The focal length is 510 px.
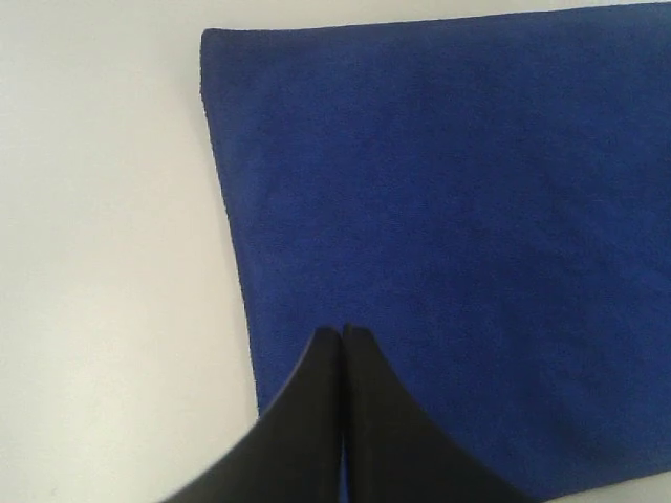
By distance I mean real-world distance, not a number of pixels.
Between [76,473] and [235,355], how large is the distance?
92 mm

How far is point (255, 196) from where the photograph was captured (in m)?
0.29

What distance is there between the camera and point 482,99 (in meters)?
0.32

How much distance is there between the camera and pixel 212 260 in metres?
0.29

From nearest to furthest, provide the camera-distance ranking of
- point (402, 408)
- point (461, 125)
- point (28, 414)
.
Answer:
point (402, 408) < point (28, 414) < point (461, 125)

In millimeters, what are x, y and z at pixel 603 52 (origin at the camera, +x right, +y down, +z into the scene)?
(176, -114, 340)

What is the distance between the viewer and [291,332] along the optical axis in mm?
269

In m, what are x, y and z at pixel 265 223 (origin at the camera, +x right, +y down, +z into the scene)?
(-0.037, -0.003, 0.284)

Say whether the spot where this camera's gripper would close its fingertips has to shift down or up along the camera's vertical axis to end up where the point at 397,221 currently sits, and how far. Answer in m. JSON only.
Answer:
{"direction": "up", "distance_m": 0.036}

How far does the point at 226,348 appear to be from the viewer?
27.9 cm

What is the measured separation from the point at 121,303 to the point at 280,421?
22.8 cm

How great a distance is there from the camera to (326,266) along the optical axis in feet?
0.92

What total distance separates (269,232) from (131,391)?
0.354 feet

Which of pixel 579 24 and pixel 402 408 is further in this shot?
pixel 579 24

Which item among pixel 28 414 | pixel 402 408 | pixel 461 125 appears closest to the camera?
pixel 402 408

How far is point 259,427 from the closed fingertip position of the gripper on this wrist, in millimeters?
44

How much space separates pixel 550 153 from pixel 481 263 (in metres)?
0.09

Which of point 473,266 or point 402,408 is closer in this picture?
point 402,408

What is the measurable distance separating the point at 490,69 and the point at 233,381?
0.794 feet

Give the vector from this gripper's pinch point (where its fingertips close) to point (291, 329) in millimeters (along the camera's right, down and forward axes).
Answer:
(-23, 21, 150)

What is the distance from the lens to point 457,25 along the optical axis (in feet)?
1.12

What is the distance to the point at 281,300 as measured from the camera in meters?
0.27

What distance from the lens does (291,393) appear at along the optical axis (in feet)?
0.28

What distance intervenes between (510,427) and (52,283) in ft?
0.82

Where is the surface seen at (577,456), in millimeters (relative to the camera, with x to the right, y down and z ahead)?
(124, 116, 266)

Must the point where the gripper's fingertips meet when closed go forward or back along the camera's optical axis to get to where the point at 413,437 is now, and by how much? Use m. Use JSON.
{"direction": "back", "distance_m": 0.046}

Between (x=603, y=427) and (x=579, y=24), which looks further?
(x=579, y=24)
